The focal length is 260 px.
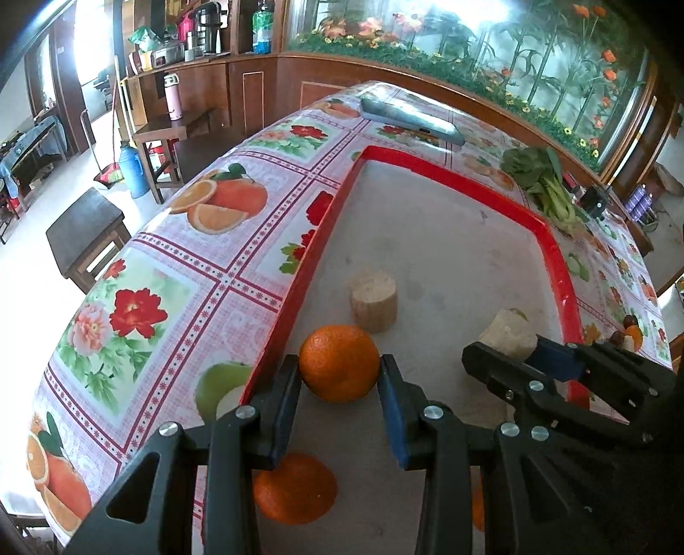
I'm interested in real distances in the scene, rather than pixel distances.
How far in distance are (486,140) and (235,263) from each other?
0.481m

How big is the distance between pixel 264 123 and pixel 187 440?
1.488 m

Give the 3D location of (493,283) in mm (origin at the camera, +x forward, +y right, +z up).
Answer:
(177, 121, 8)

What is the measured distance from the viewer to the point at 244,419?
0.072m

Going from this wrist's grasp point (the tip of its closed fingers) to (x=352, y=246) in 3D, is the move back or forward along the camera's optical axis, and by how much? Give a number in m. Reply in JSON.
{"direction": "forward", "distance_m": 0.042}

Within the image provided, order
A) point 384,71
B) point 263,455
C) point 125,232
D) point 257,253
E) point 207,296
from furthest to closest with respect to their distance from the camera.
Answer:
point 384,71 > point 125,232 > point 257,253 > point 207,296 > point 263,455

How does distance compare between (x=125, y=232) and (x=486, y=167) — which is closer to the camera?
(x=486, y=167)

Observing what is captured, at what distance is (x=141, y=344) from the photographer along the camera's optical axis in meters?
0.113

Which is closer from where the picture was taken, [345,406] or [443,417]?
[443,417]

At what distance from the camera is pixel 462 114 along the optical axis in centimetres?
41.6

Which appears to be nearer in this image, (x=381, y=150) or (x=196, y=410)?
(x=196, y=410)

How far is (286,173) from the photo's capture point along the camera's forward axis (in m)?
0.204

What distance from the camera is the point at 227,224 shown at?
163 millimetres

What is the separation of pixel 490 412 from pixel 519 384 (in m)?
0.051

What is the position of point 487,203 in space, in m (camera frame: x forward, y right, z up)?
(0.212, 0.144, 0.086)

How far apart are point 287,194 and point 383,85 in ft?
1.562

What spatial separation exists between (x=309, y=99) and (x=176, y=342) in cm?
132.8

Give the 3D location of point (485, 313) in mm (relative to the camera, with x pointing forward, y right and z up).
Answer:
(161, 102, -14)

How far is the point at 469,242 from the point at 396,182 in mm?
84

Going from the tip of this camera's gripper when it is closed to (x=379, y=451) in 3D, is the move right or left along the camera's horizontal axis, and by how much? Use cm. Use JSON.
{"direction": "right", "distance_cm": 2.0}

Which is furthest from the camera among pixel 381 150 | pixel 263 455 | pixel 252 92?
pixel 252 92

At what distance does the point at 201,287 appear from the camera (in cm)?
13.8

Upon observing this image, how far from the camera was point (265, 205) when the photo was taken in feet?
0.589

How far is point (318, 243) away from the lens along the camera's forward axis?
0.468 ft

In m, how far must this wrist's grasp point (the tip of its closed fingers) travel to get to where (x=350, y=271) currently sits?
0.059

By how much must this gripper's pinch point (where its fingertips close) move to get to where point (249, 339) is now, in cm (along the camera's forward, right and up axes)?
(0.0, -4.6, 1.1)

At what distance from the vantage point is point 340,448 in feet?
0.354
